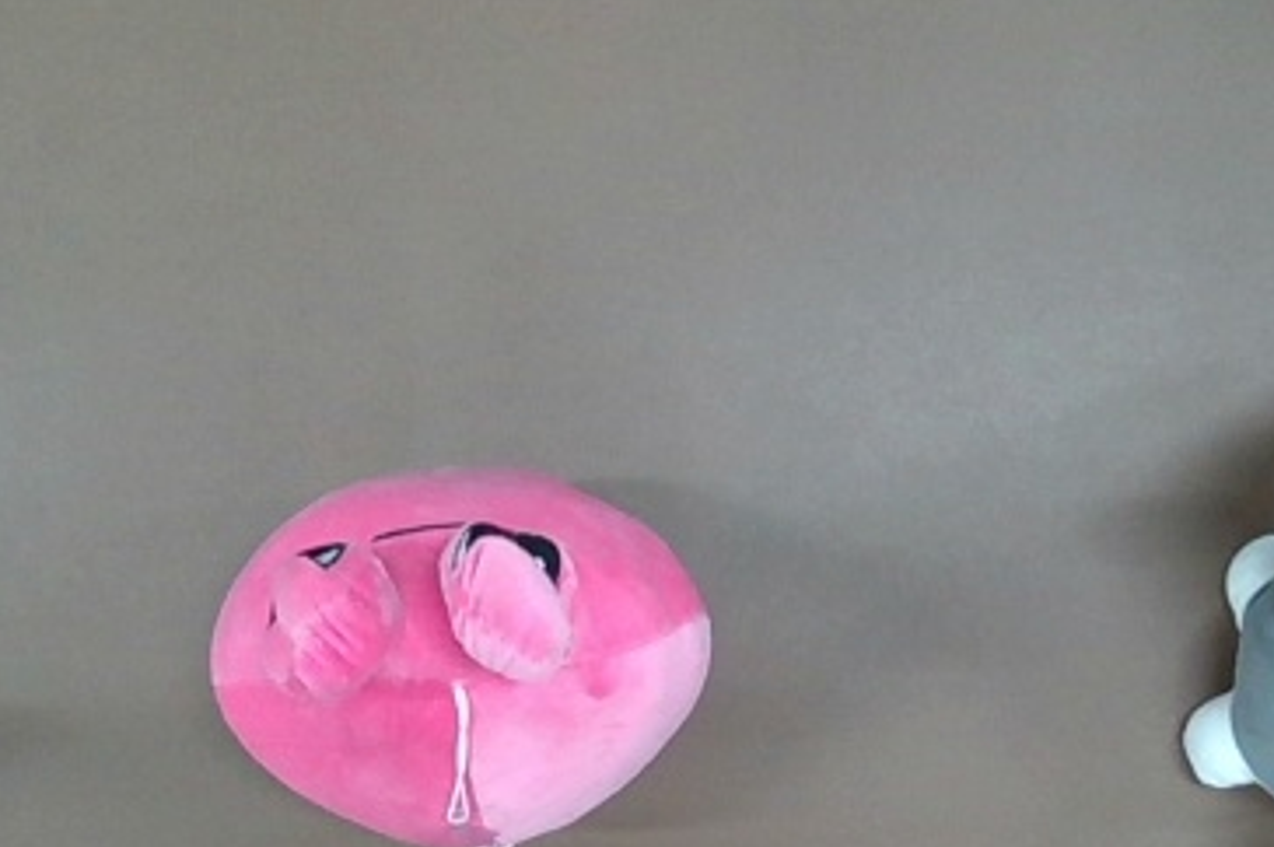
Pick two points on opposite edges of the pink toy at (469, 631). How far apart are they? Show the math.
True size ≈ 14.7 cm
Opposite edges: (372, 827), (547, 476)
Apparent size = √((547 − 372)² + (827 − 476)²) = 392 px
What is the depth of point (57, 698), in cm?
61.2
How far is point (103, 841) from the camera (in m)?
0.62
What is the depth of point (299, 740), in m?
0.48
